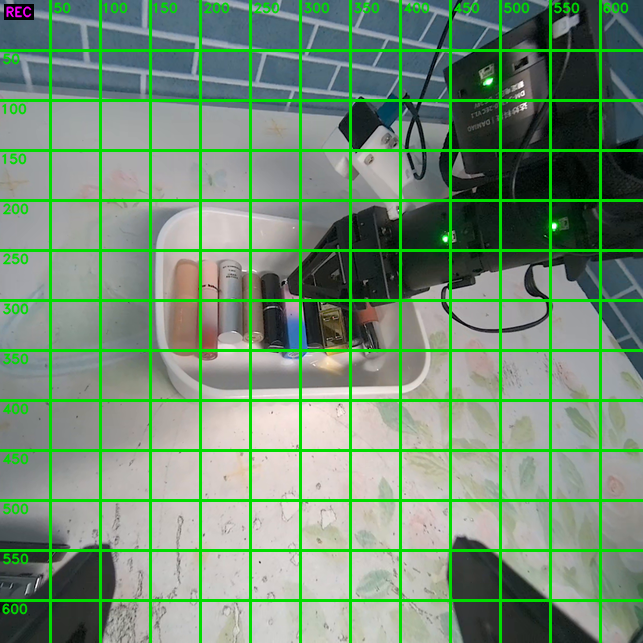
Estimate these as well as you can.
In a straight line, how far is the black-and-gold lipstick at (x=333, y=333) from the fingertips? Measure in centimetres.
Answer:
~26.0 cm
